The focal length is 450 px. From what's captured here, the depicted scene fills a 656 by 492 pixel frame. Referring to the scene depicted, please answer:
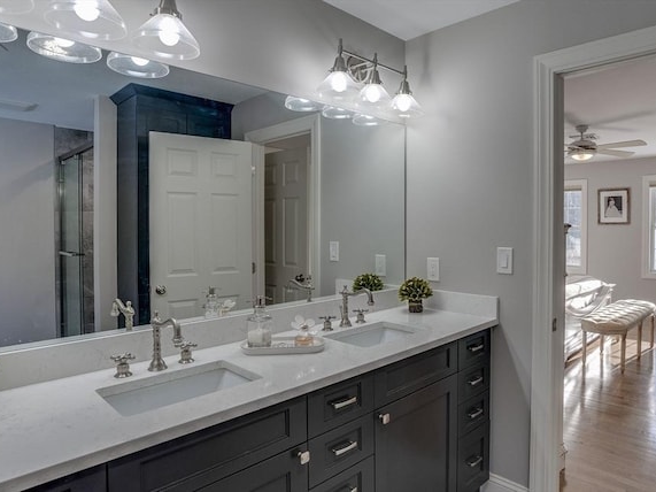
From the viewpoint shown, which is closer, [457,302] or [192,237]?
[192,237]

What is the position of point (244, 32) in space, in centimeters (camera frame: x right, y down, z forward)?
(-35, -88, 186)

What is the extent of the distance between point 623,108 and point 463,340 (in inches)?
130

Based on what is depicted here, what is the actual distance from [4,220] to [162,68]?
738 millimetres

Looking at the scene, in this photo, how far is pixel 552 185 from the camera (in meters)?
2.07

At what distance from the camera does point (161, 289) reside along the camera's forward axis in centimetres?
169

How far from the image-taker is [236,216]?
193 cm

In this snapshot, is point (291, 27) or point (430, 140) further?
point (430, 140)

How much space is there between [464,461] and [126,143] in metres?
1.99

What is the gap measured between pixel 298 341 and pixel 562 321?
4.35 feet

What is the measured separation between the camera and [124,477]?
1.00m

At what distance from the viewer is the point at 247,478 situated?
3.92 feet

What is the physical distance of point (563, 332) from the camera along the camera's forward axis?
7.20ft

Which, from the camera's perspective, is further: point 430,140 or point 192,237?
point 430,140

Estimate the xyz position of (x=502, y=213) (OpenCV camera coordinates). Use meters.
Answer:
(0.86, -0.16, 2.24)

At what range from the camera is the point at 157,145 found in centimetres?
168

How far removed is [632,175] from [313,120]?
664 cm

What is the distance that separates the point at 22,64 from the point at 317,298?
4.92 feet

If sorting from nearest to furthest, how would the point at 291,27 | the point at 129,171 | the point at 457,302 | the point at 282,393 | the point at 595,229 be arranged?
the point at 282,393 < the point at 129,171 < the point at 291,27 < the point at 457,302 < the point at 595,229

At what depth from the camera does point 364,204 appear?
2.56m

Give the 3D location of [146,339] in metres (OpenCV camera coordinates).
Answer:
(-0.64, 0.33, 1.58)

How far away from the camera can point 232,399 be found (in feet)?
3.95

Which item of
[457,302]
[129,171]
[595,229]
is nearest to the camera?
[129,171]
